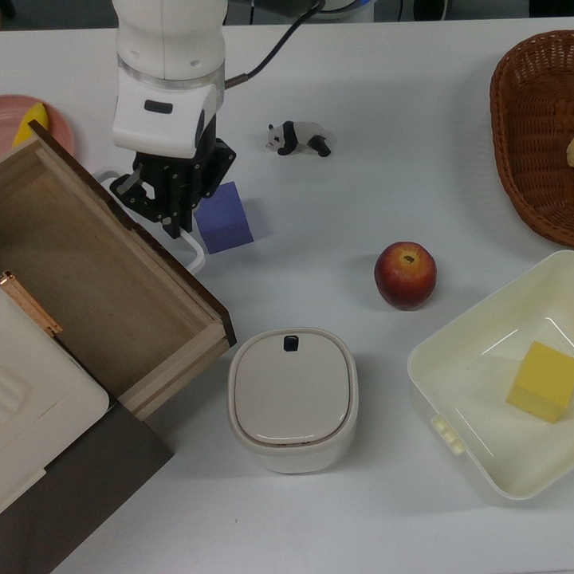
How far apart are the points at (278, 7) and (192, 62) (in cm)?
10.5
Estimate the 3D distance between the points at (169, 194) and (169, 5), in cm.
22.1
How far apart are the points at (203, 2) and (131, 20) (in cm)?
5.6
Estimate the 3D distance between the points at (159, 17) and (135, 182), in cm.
18.9
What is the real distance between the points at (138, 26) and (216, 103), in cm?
9.8
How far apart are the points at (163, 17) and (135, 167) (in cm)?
18.5
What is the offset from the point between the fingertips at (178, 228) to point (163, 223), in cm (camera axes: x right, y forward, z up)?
-0.9, -2.5, 0.3
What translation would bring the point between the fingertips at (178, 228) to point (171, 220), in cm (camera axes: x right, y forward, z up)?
0.2, -3.0, 0.6
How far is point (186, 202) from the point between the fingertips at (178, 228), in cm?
4.3
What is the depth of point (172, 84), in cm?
56.9
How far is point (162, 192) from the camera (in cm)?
70.8
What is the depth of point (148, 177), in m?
0.665
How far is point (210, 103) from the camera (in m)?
0.596
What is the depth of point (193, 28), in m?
0.534
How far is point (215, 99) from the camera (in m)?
0.605
